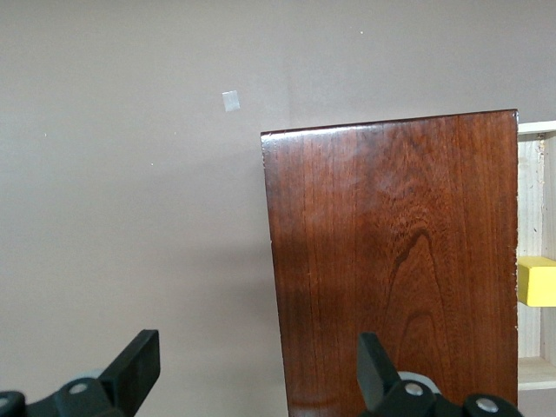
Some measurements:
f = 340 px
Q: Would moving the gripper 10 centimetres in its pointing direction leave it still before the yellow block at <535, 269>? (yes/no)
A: yes
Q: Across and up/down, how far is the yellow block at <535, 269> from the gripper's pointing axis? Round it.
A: right: 0.31 metres / down: 0.03 metres
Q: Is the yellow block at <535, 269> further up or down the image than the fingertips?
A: up
